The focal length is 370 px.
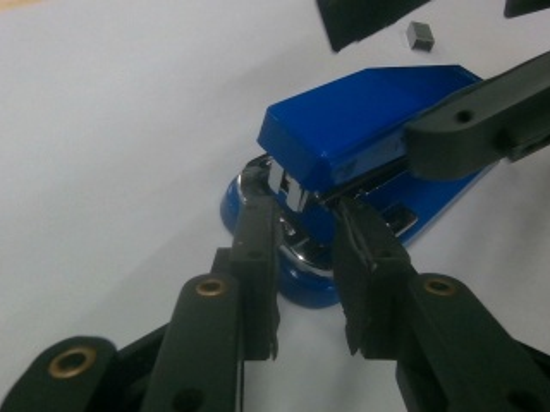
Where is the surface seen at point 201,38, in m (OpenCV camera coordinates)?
(-0.043, -0.098, 0.216)

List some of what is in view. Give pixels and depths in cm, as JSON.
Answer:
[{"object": "small grey block", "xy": [420, 35], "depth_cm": 24.2}]

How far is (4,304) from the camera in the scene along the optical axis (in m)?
0.108

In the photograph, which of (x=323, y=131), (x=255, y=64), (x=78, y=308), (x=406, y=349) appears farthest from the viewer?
(x=255, y=64)

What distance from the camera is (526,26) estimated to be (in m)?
0.292

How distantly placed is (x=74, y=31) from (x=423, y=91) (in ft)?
0.630

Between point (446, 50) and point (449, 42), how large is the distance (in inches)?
0.54

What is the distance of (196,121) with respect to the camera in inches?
6.71

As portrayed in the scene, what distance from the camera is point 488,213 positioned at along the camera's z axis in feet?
0.521

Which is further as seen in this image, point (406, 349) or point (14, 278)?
point (14, 278)

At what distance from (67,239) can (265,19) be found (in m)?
0.187

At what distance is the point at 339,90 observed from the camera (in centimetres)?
9.6

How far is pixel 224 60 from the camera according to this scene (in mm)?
204

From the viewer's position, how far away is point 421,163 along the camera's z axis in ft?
0.304

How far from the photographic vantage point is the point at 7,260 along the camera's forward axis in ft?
0.382

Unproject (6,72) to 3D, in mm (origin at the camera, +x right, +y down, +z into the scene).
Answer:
(-127, -63, 172)

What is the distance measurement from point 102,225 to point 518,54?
0.285 metres

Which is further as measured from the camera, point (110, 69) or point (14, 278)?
point (110, 69)
